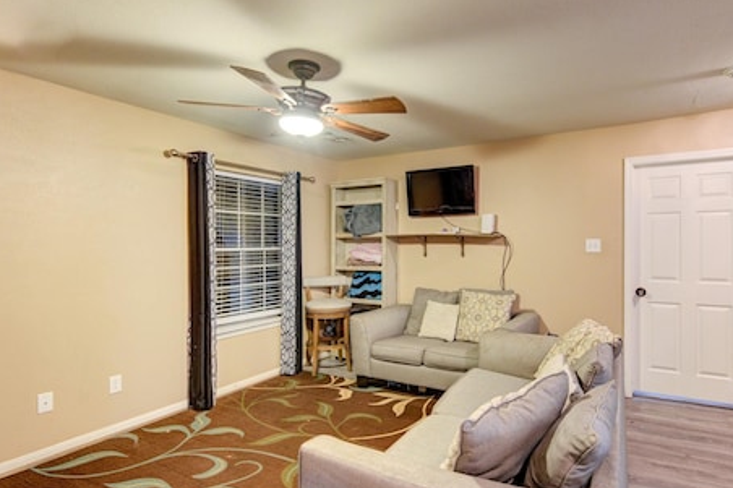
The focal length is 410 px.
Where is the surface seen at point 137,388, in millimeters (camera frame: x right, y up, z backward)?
(-1681, -1066, -3256)

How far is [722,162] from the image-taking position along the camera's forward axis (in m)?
3.04

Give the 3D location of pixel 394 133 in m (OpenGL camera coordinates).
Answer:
(0.29, 1.04, -3.82)

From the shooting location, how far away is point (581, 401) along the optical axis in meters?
1.43

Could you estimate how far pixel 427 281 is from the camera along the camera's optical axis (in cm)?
456

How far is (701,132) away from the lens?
121 inches

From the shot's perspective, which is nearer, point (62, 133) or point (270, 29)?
point (270, 29)

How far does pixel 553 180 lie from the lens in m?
3.75

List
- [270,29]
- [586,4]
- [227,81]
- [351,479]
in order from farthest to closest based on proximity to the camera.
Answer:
[227,81] > [270,29] > [586,4] > [351,479]

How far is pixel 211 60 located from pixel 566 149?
3.05 meters

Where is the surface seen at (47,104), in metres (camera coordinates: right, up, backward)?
(-2.01, 0.90, -2.78)

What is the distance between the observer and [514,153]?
397cm

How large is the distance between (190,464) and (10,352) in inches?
49.6

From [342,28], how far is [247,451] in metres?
2.57

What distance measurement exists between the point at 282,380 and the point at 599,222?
3319 millimetres

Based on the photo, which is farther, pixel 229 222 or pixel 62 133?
pixel 229 222

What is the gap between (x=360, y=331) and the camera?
384 centimetres

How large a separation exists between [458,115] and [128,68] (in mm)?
2256

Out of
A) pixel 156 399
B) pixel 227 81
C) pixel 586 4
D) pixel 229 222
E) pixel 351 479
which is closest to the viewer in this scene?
pixel 351 479

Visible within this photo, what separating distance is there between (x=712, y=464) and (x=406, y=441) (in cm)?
198

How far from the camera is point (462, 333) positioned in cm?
374

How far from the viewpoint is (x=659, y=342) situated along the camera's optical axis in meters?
3.35

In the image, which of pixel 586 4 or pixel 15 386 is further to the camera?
pixel 15 386
